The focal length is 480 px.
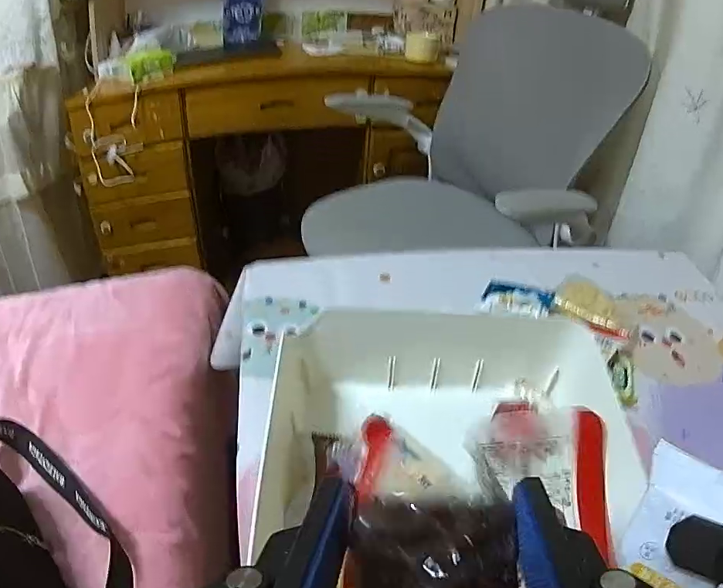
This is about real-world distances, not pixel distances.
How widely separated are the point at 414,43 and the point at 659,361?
1.078 metres

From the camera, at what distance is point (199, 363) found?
2.046 feet

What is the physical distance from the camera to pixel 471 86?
101.6cm

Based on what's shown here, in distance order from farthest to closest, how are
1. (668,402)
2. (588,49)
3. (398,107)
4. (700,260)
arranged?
1. (398,107)
2. (588,49)
3. (700,260)
4. (668,402)

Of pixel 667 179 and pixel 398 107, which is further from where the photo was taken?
pixel 398 107

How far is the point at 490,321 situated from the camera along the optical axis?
37.1 cm

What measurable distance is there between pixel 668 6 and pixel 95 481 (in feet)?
3.767

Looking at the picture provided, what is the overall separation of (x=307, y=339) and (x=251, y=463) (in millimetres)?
110

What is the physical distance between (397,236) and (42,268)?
1038 mm

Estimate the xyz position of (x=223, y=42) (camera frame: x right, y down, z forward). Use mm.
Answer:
(-461, -821, 1342)

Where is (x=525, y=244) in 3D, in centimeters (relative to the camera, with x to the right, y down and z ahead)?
(34.8, -11.3, 98.3)

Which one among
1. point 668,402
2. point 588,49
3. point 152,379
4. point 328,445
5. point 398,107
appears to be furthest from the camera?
point 398,107

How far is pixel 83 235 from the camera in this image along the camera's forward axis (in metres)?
1.309

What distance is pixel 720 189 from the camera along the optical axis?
1.928 feet

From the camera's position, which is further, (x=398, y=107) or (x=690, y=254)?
(x=398, y=107)

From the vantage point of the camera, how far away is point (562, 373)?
0.387 meters

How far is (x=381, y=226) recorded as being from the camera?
100.1cm

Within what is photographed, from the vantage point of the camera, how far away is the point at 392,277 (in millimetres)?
546

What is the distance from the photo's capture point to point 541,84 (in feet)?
2.867

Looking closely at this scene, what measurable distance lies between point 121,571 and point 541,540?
0.447 metres

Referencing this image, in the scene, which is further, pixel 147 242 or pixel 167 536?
pixel 147 242

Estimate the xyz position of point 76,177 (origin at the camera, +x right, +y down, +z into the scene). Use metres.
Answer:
(-0.850, -0.375, 1.206)

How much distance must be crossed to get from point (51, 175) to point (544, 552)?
147.4cm
